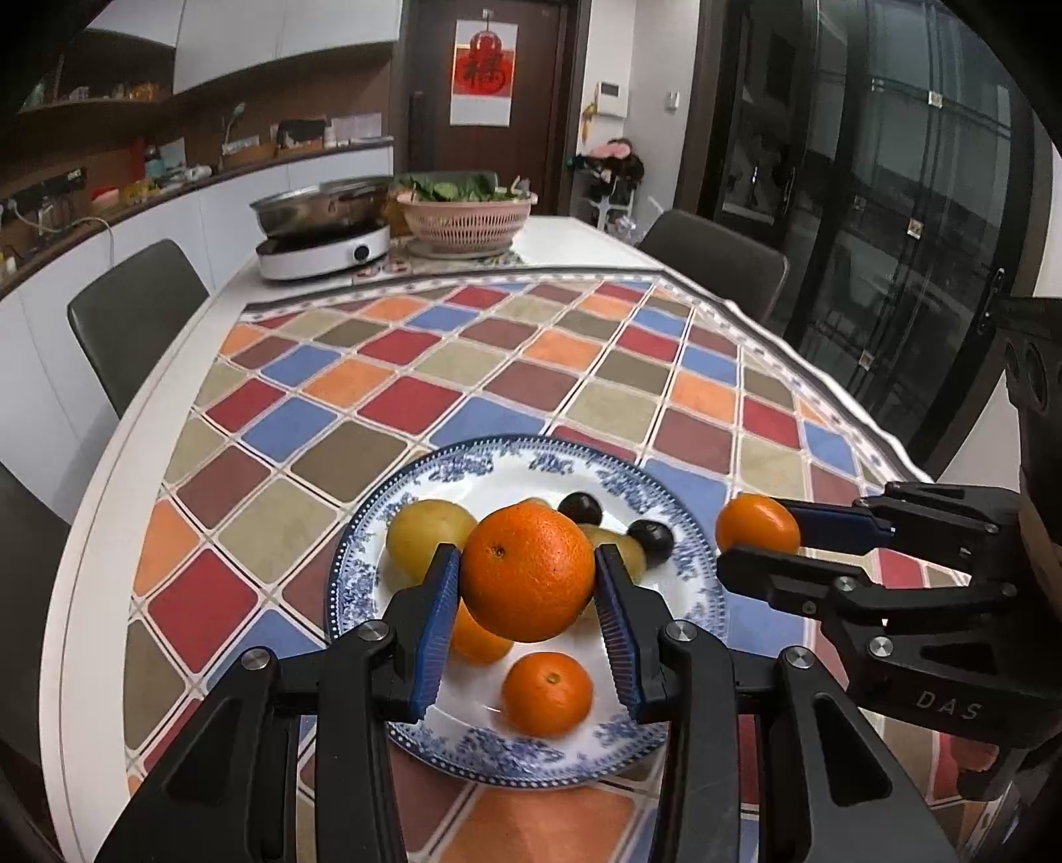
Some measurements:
[request] Tell me how wide the smooth orange near column 525, row 558 is.
Options: 0.7 inches | 1.4 inches
[reply] 1.4 inches
[request] Is it the smooth orange near column 525, row 558 or the pink basket near column 477, row 226 that's closer to the camera?
Options: the pink basket | the smooth orange
[reply] the smooth orange
[request] what is distance between the plate near column 462, row 735 and the smooth orange near column 525, row 558
Options: 2.7 inches | 6.9 inches | 11.0 inches | 4.3 inches
[reply] 4.3 inches
[request] what depth is the plate near column 462, row 735 at
Options: 1.3 inches | 0.6 inches | 5.7 inches | 2.7 inches
[reply] 5.7 inches
